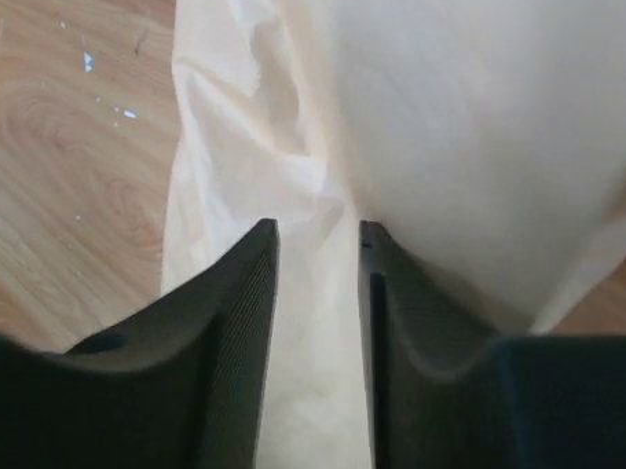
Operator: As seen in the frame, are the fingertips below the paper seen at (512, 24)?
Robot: Yes.
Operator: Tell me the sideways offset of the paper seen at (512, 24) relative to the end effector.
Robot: Around 5 cm to the right.
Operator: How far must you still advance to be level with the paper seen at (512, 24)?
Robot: 4 cm more.
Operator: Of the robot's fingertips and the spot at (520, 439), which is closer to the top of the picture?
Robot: The robot's fingertips are closer to the top edge than the spot at (520, 439).
